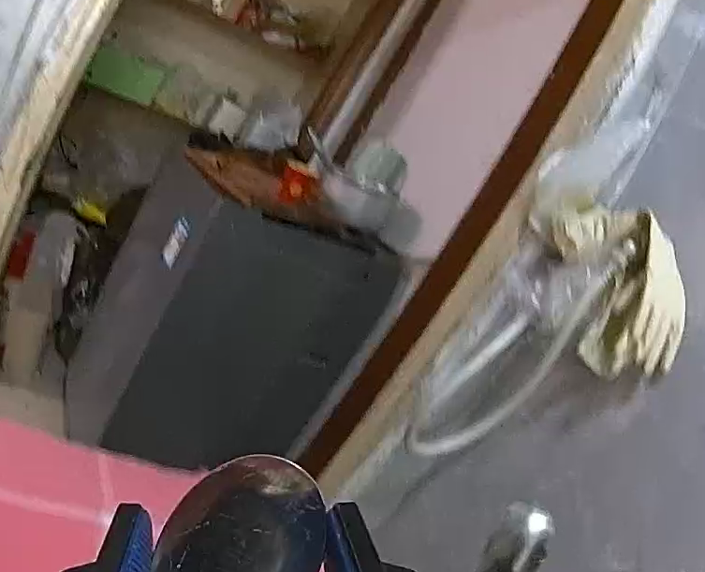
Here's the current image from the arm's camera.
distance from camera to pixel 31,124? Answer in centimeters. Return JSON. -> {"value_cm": 58.9}
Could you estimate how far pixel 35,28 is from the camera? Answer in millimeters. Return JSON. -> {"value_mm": 537}
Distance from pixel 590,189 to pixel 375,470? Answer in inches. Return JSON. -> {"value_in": 24.1}
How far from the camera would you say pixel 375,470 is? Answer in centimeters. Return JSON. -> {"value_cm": 101.0}
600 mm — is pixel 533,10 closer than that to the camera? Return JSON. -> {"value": false}
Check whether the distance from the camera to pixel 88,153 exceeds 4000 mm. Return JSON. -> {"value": false}
